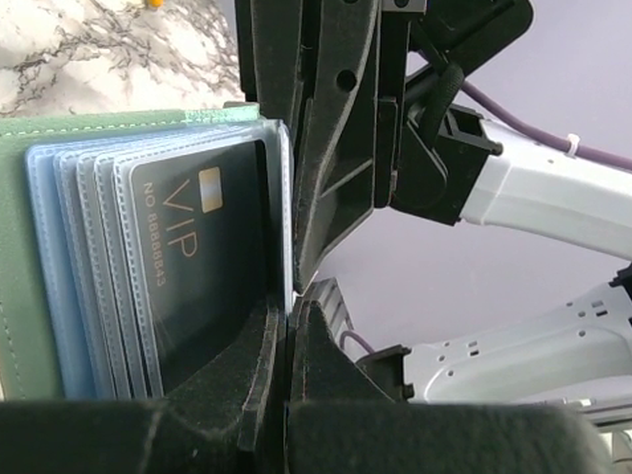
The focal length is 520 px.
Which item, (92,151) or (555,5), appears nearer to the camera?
(92,151)

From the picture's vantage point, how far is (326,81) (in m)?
0.20

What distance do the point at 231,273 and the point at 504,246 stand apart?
652 mm

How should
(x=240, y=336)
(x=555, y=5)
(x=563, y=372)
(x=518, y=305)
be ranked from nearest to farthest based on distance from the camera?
1. (x=240, y=336)
2. (x=563, y=372)
3. (x=555, y=5)
4. (x=518, y=305)

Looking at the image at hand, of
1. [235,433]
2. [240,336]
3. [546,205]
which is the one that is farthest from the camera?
[546,205]

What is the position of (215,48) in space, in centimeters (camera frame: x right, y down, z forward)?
(-12.2, -22.8, 62.9)

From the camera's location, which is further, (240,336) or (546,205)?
(546,205)

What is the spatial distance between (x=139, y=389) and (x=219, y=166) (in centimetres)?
6.1

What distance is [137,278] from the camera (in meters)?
0.12

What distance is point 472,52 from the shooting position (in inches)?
11.29

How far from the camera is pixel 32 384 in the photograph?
0.406ft

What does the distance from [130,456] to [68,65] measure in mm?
398

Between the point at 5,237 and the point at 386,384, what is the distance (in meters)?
0.41

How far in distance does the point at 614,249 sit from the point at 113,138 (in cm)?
33.3

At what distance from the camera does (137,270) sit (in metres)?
0.12

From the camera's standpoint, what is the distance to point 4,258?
11.5 cm

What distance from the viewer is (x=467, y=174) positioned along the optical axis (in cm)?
31.4

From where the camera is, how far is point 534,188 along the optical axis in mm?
322

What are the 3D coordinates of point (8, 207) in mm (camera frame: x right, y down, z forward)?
(-68, -7, 114)

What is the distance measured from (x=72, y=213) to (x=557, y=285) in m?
0.74

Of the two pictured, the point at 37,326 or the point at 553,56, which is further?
the point at 553,56

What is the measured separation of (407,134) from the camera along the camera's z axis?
28.8 centimetres

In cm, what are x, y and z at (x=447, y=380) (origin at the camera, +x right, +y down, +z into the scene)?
(11.4, 12.5, 45.0)
